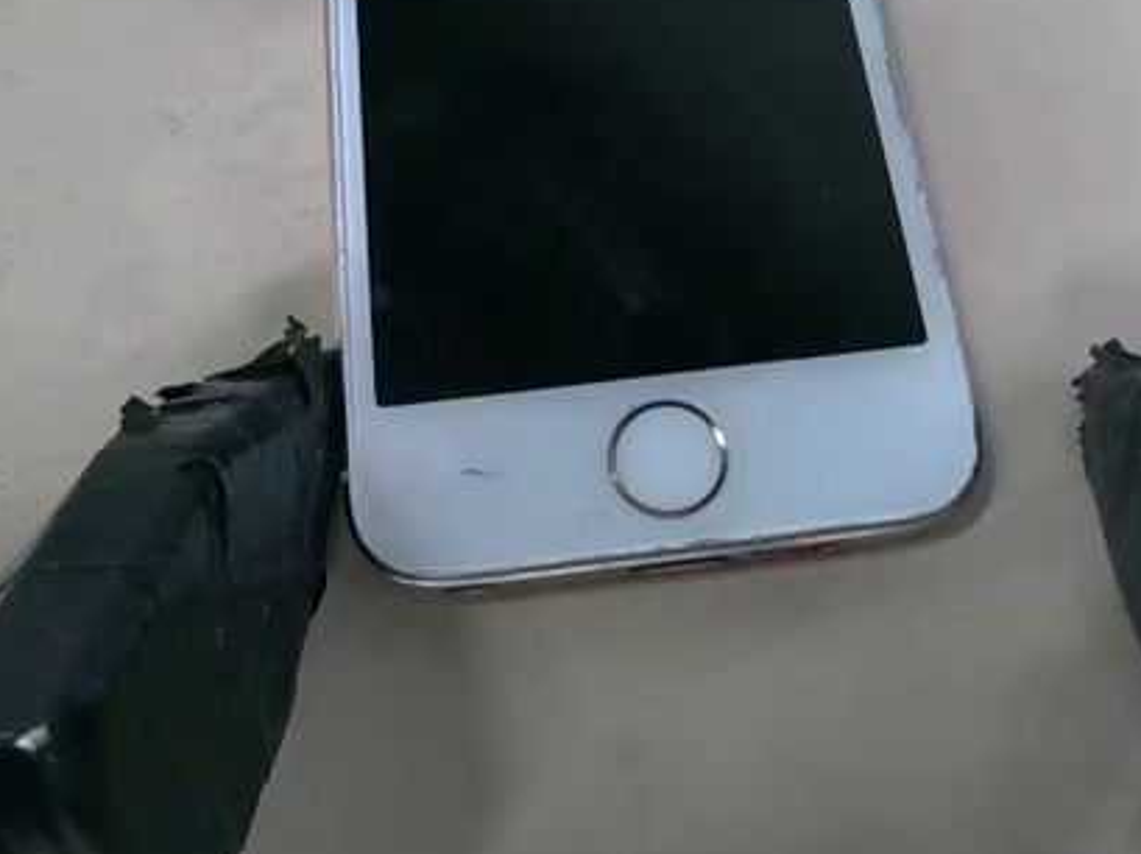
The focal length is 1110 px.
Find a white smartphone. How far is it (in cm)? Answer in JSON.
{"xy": [651, 327], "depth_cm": 9.6}
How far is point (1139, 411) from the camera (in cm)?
8.5
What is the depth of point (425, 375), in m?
0.094
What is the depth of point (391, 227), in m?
0.099
